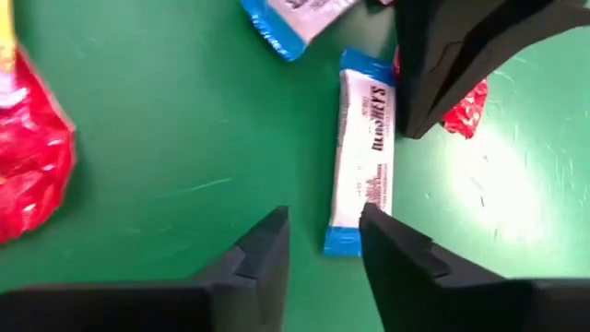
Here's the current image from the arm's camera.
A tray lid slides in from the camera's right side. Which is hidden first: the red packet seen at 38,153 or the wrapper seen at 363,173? The wrapper
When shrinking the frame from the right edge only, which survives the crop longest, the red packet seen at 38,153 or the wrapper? The red packet
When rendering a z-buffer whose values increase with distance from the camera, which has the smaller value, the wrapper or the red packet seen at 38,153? The red packet
